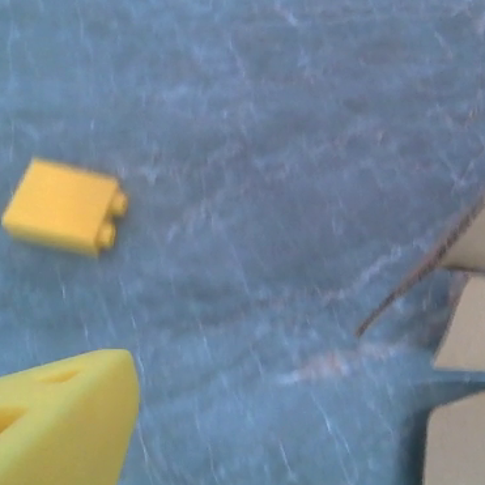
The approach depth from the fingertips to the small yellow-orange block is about 12.1 centimeters.
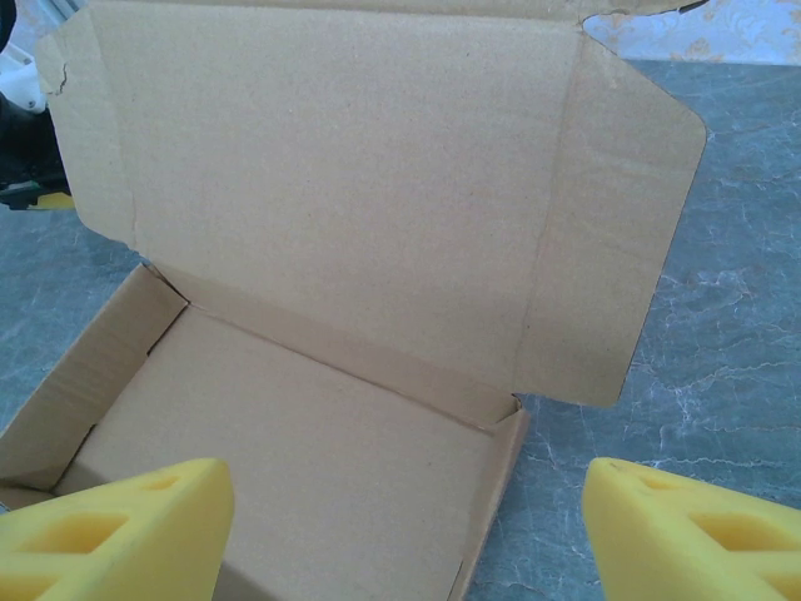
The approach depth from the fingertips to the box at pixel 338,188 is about 16.5 centimeters.
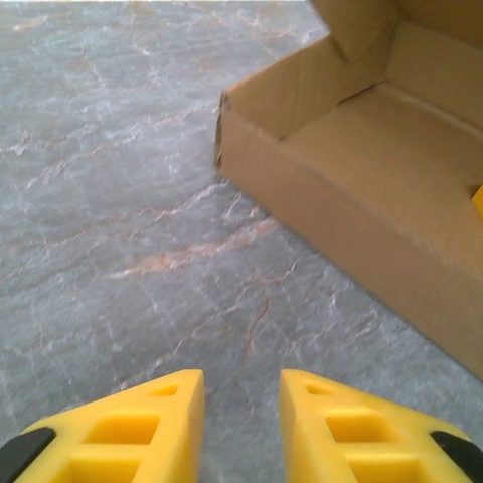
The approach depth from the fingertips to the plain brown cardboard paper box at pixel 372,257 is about 8.4 centimeters.
